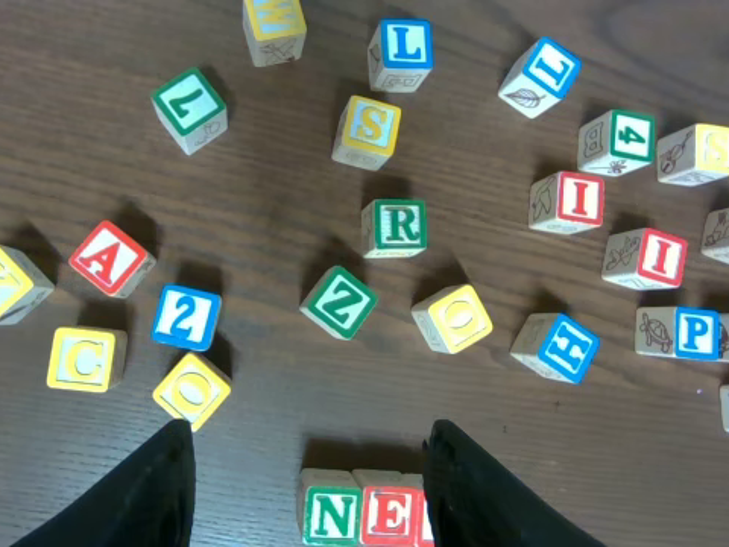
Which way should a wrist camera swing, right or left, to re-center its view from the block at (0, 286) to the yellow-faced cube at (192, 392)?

right

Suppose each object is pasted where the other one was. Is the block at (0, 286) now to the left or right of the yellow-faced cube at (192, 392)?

right

